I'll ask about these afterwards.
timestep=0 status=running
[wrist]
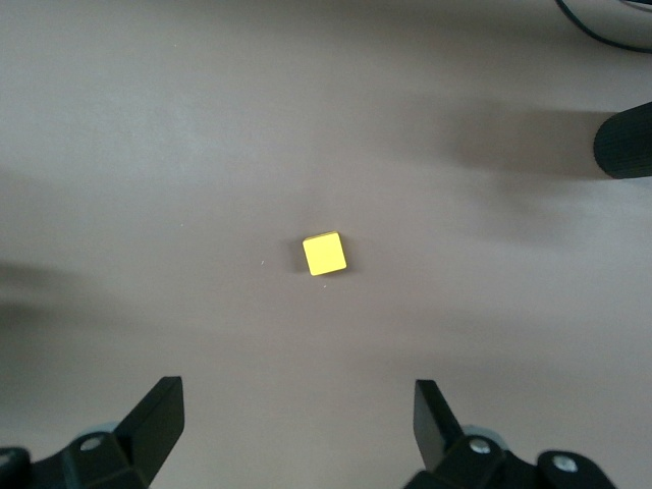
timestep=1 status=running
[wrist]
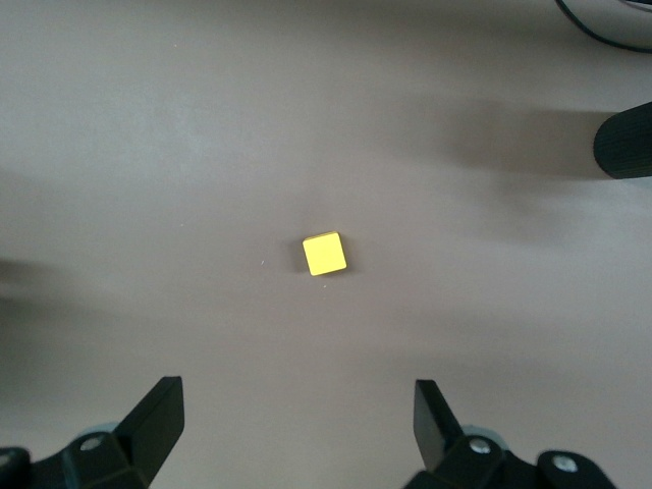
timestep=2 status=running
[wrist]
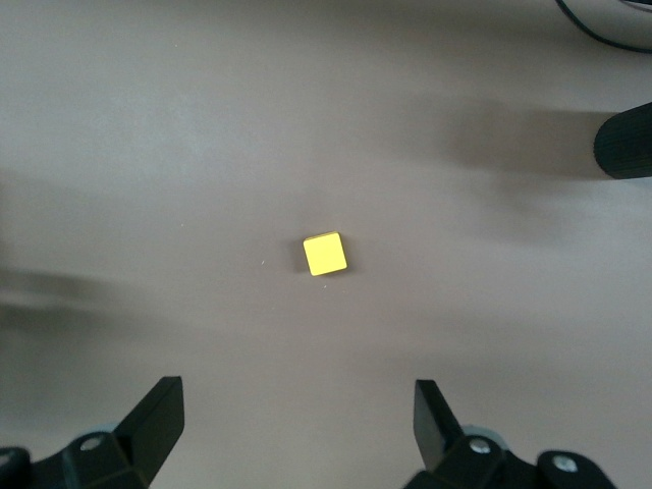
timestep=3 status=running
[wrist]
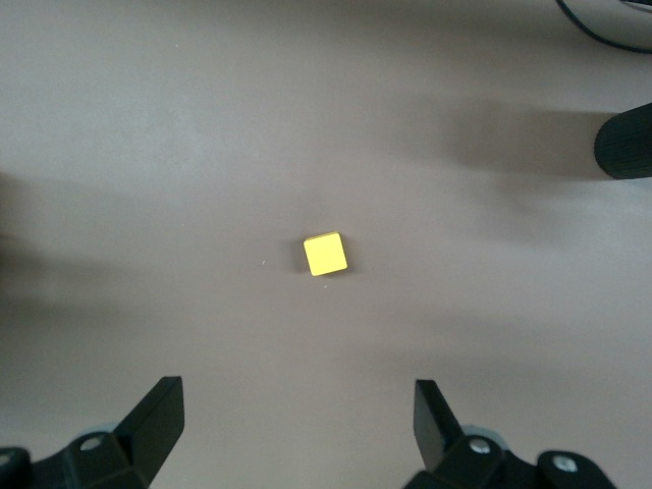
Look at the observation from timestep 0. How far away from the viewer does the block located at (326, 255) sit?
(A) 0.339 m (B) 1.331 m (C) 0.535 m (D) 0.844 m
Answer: (C) 0.535 m
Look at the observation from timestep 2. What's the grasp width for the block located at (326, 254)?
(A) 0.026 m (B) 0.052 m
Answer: (B) 0.052 m
